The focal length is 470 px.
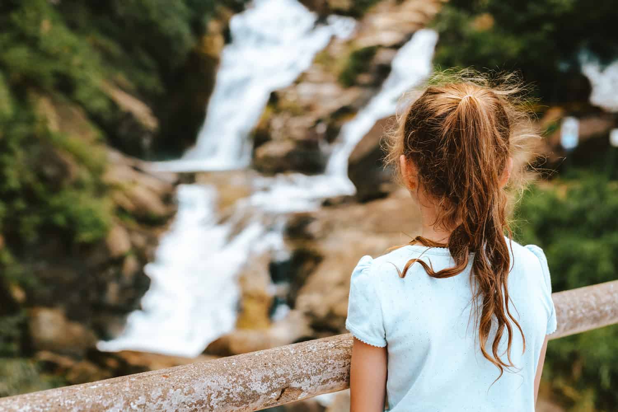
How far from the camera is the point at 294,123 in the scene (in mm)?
12109

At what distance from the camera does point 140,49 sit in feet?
42.6

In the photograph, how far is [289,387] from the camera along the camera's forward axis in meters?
1.18

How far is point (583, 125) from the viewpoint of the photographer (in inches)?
277

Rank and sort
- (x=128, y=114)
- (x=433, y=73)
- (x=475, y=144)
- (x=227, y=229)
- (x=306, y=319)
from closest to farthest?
(x=475, y=144)
(x=433, y=73)
(x=306, y=319)
(x=227, y=229)
(x=128, y=114)

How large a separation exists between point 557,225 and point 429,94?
5.83 metres

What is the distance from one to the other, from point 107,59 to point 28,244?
22.2 feet

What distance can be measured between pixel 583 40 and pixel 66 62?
364 inches

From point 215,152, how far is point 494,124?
13.1 meters

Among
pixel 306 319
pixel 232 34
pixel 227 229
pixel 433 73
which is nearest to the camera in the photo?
pixel 433 73

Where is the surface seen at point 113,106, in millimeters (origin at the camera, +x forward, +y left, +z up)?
(10977, 4557, 2314)

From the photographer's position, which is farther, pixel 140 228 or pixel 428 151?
pixel 140 228

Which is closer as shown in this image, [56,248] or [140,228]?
[56,248]

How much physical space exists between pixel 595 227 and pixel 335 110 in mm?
7363

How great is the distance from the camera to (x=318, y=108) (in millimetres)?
12406

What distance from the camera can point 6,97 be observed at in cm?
664

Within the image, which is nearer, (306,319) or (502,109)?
(502,109)

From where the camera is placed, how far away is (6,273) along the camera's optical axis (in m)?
6.26

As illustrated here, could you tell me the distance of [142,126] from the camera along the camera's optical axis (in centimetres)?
1169

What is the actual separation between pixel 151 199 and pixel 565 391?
761 centimetres

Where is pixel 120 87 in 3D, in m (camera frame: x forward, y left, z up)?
(12.13, 4.85, 3.06)

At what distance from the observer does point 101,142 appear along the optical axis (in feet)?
33.3

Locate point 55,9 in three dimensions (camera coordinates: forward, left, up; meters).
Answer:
(9.94, 5.33, 4.13)
